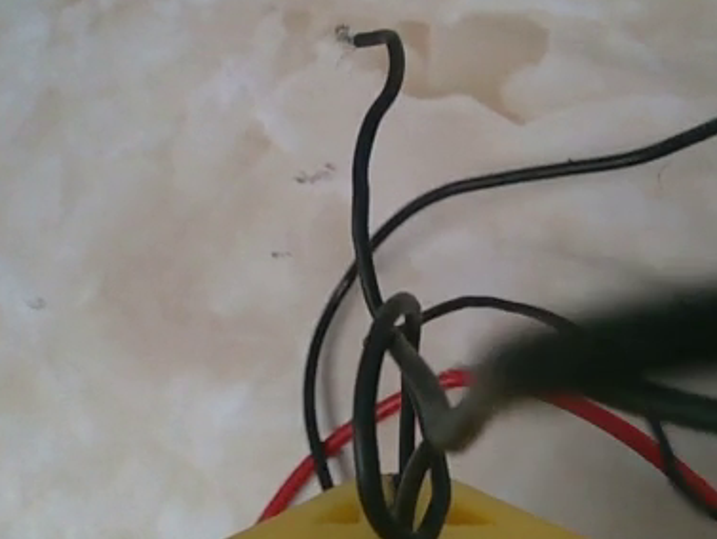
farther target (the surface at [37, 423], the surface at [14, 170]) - the surface at [14, 170]
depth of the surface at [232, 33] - 8 inches
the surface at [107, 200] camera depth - 8 inches
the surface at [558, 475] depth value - 5 inches
